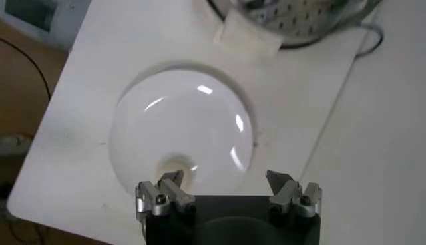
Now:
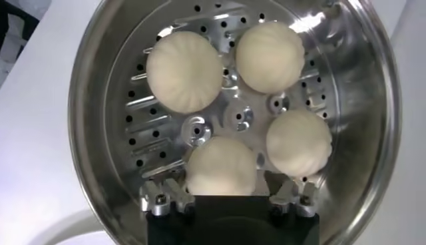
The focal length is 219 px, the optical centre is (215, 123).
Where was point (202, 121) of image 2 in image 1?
out of view
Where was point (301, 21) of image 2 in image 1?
out of view
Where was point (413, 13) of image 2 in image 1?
out of view
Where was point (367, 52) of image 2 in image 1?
out of view
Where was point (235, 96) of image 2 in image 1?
out of view
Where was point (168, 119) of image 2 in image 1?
out of view
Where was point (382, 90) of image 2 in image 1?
out of view
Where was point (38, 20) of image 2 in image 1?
out of view
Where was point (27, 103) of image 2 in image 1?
out of view
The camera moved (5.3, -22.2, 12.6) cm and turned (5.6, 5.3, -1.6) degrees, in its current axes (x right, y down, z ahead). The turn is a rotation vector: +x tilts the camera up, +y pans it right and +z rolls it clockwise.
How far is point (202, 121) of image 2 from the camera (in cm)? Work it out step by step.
In image 1: out of view, so can't triangulate
Depth: about 24.2 cm
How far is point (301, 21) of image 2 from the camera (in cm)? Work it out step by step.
In image 1: out of view, so can't triangulate
Depth: about 25.7 cm
